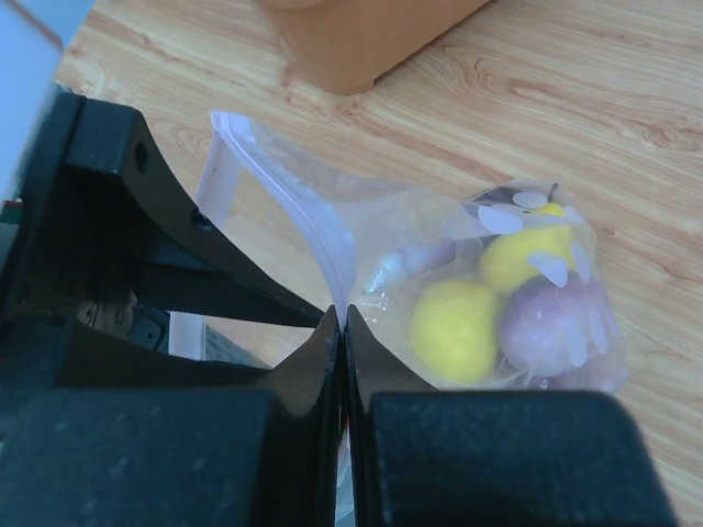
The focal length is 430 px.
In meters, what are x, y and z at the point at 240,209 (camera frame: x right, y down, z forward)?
(-0.116, -0.057, 0.461)

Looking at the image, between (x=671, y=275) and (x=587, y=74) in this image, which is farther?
(x=587, y=74)

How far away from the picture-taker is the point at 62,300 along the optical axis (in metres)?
0.10

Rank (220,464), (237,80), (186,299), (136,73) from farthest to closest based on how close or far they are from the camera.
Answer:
1. (136,73)
2. (237,80)
3. (186,299)
4. (220,464)

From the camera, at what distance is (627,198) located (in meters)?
0.38

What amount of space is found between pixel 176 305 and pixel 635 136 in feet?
1.37

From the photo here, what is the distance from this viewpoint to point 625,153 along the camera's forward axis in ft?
1.26

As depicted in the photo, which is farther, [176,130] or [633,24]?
[176,130]

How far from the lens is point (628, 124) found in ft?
1.27

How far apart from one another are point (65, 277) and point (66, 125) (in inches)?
1.40

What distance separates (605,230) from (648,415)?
0.16 meters

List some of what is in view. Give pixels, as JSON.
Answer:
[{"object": "zip-top bag", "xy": [439, 231]}, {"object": "purple onion", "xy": [544, 324]}, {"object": "zip strip", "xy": [319, 220]}, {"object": "fake food", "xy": [456, 329]}]

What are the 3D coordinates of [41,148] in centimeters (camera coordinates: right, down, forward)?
(-6.6, -2.4, 9.0)

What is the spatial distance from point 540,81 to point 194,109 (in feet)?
1.25

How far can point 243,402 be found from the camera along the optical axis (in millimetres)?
33

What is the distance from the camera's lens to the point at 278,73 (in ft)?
1.59

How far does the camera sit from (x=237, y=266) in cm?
14.6

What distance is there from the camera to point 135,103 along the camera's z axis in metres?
0.52
